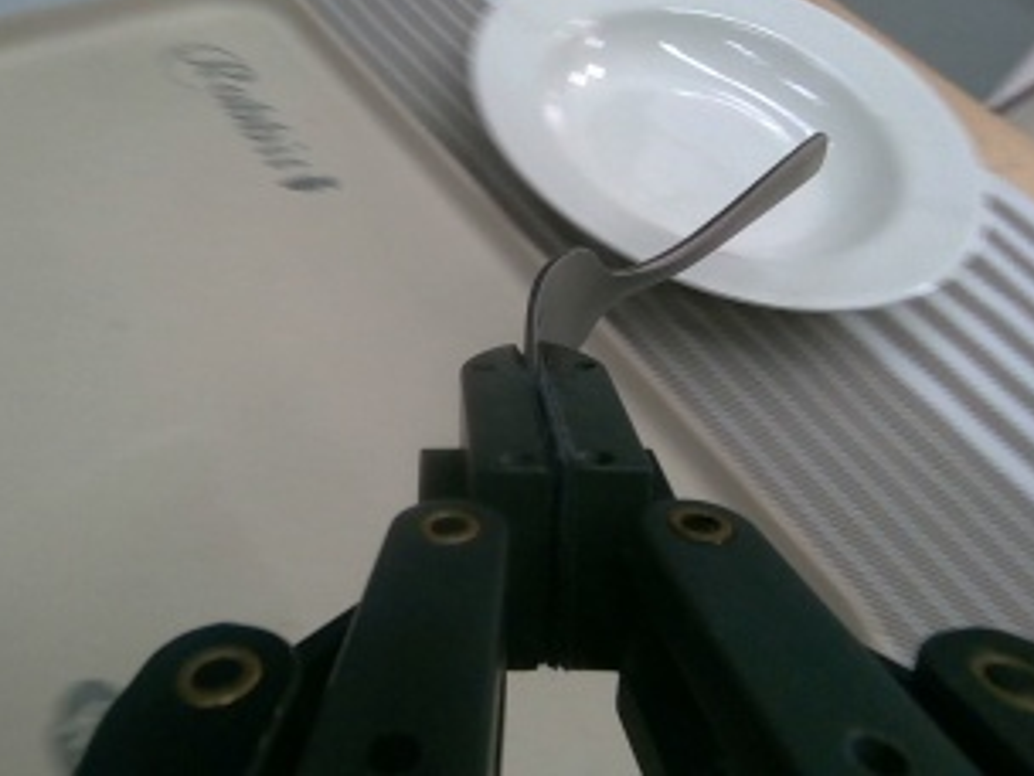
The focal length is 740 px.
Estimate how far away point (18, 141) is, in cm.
26.9
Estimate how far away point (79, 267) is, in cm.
24.3
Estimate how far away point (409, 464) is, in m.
0.22
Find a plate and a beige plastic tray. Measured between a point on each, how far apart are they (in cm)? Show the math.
Plate: at (661, 69), depth ≈ 33.2 cm
Beige plastic tray: at (134, 273), depth ≈ 24.4 cm
Offset in the image plane ≈ 22.4 cm
Depth offset = 33.2 - 24.4 = 8.8 cm
Straight-line distance = √(offset in the image plane² + depth offset²) = √(22.4² + 8.8²) = 24.1 cm
